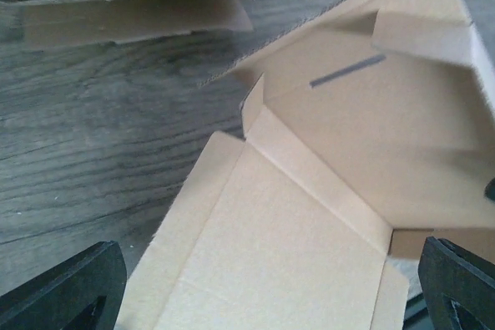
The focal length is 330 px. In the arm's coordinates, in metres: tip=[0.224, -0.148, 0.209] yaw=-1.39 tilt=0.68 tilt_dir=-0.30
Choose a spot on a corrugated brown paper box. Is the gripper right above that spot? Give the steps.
Corrugated brown paper box: pixel (92, 9)
Where the gripper would land: (209, 226)
Offset right in the picture: about -0.084 m
Offset up in the picture: about 0.163 m
Picture right, in the arm's axes = (cos(yaw), sin(yaw)) = (cos(-1.39), sin(-1.39)) = (0.180, -0.984)
Picture up, in the arm's axes = (-sin(yaw), cos(yaw)) = (0.984, 0.180)
Move = offset right * picture right + offset up * picture up = -0.084 * (0.180, -0.984) + 0.163 * (0.984, 0.180) = (0.145, 0.112) m
New position = tip + move = (0.224, -0.148) + (0.145, 0.112) = (0.369, -0.036) m
Length of the move = sqrt(0.145^2 + 0.112^2) = 0.183 m
Lined up (within 0.02 m)? 0.183 >= 0.02, so no
